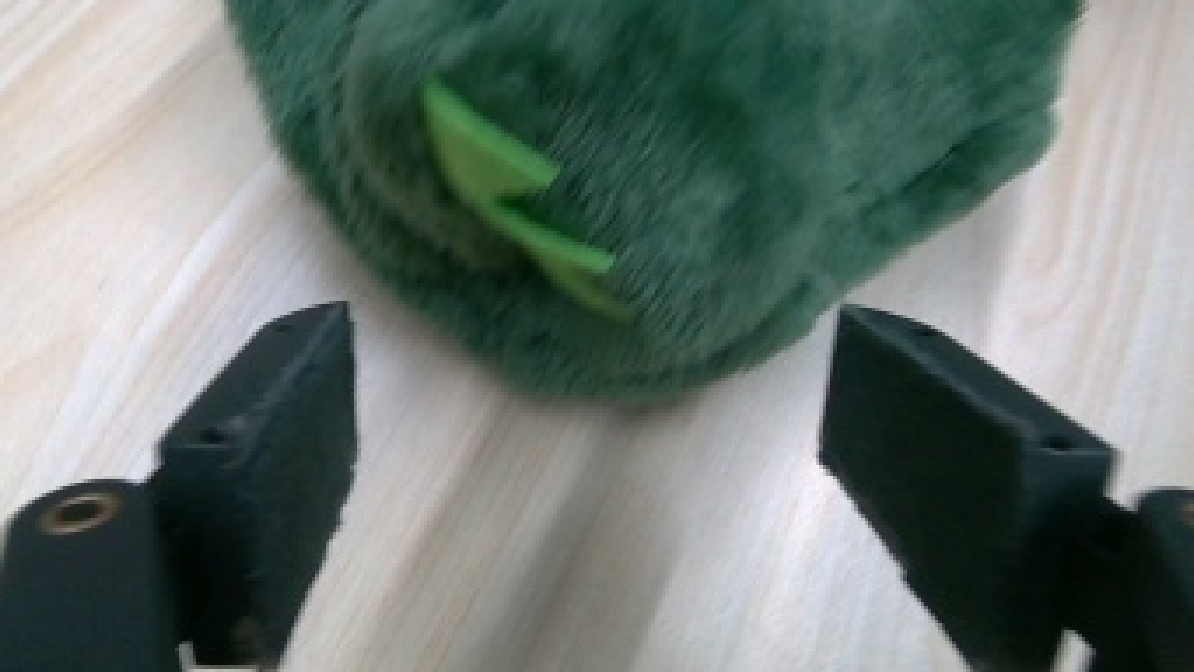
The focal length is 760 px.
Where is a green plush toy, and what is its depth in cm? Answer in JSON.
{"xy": [642, 99], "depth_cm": 10.1}
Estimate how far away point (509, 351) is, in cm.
13.5
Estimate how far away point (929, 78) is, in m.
0.126
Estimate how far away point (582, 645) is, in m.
0.127
